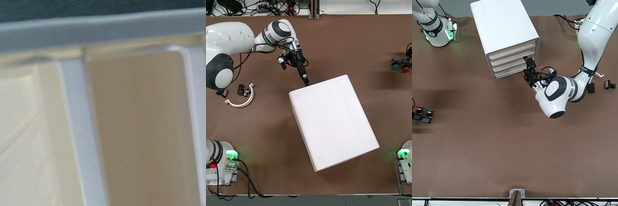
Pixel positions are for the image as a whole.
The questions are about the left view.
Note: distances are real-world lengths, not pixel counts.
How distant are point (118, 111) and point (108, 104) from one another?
18 millimetres

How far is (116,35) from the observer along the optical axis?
184 millimetres

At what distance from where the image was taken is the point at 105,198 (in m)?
0.20

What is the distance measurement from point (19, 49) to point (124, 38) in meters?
0.05

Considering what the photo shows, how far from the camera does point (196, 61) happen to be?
0.20m

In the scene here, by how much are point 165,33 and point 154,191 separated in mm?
396

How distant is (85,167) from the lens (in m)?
0.19

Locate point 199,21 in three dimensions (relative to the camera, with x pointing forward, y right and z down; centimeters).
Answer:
(18.7, 4.9, -4.2)

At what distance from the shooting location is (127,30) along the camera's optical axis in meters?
0.18

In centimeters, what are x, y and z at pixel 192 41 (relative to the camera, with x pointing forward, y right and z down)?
(19.6, 4.8, -3.3)

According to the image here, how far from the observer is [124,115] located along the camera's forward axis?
545 millimetres

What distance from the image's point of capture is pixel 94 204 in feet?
0.64

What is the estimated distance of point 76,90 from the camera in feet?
0.63

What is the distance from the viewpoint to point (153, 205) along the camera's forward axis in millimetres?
553

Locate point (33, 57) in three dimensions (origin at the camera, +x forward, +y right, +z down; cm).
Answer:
(19.1, -3.2, -2.1)
